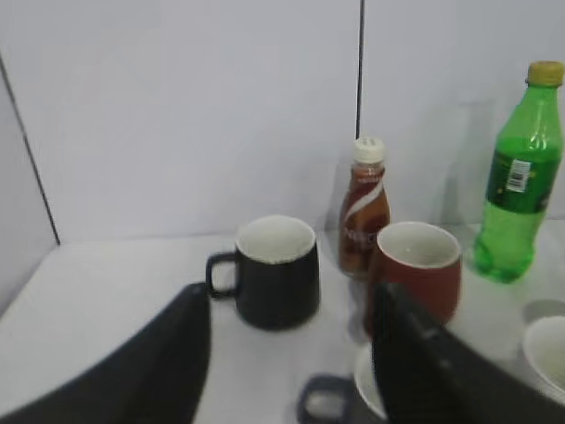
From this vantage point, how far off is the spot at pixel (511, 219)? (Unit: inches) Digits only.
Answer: 18.8
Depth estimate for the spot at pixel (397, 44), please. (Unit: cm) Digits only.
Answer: 50.2
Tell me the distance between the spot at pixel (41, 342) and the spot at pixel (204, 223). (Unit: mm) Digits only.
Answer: 227
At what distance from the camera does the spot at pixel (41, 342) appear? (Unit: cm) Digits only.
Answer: 47.1
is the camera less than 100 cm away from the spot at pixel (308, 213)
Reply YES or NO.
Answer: YES
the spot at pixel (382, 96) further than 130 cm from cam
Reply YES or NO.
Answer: NO
